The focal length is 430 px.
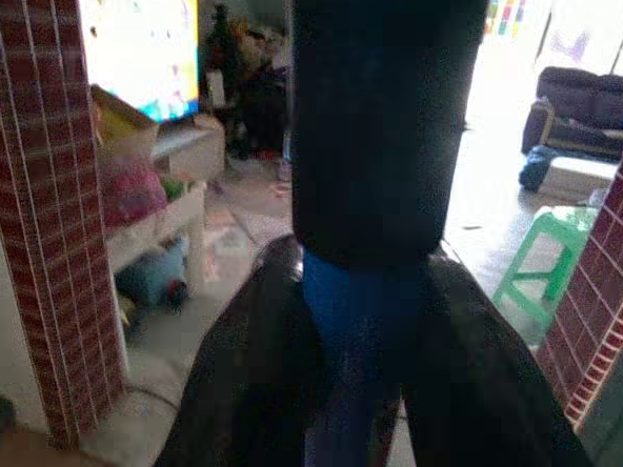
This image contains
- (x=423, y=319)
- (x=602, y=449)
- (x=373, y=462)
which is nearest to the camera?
(x=423, y=319)

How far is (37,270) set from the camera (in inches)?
28.76

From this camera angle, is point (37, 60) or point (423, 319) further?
point (37, 60)

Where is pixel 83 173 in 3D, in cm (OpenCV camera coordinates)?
(-42.1, -11.2, 79.1)

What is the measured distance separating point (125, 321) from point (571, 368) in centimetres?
104.0

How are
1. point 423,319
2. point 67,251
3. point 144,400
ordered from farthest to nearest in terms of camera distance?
point 144,400, point 67,251, point 423,319

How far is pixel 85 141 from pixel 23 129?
0.453 ft

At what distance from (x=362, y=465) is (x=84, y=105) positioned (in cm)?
84.1

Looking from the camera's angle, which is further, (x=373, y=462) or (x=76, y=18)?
(x=76, y=18)

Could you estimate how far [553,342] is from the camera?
27.51 inches

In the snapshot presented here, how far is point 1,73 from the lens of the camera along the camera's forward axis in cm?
59.5

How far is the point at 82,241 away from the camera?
0.820 meters

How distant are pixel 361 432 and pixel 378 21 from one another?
0.074 metres

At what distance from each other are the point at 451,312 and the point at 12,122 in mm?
744

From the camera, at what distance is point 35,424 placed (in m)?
0.958

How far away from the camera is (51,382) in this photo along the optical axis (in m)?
0.846

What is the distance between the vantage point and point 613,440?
59.8 centimetres

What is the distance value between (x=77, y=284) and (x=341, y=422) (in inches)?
34.68

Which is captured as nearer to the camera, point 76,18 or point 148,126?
point 76,18

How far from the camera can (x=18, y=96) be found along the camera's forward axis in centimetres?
62.8

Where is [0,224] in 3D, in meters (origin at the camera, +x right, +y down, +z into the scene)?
(-0.509, -0.015, 0.702)

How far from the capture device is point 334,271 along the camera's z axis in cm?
6.5

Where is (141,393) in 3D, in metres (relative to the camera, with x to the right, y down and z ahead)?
(-0.419, 0.395, 1.061)
